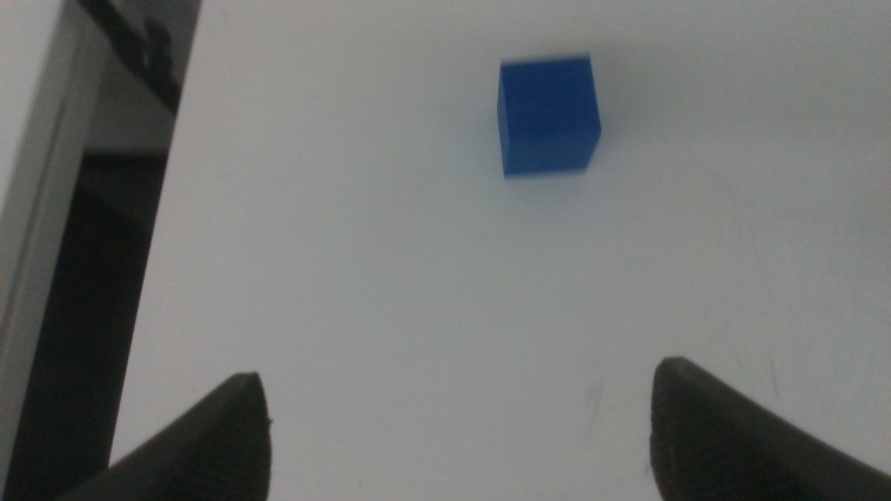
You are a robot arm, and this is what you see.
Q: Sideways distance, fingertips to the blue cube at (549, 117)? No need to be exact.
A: 2 inches right.
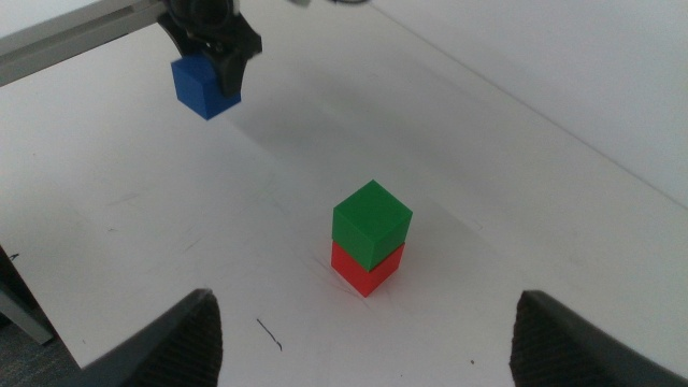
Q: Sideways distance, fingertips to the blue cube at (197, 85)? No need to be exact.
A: 6 inches left.
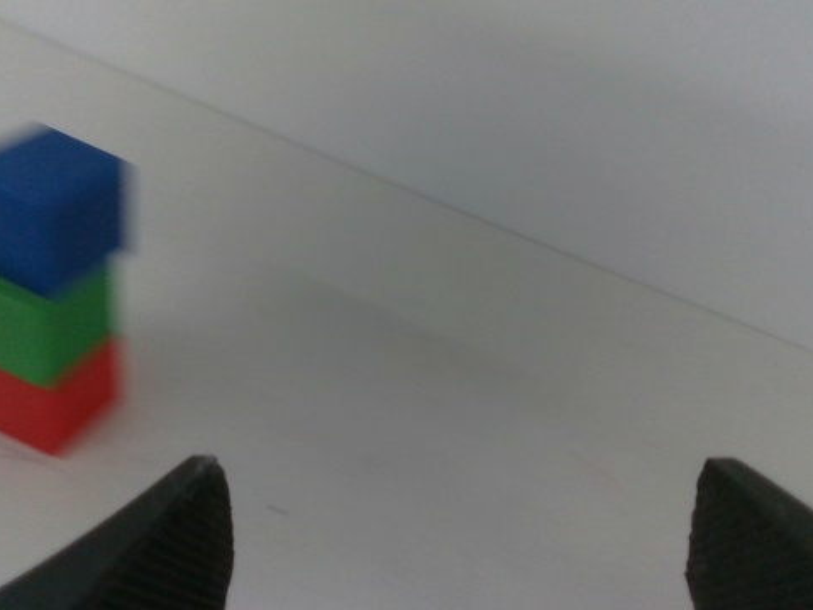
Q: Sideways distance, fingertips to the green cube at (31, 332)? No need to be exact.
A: 7 inches left.
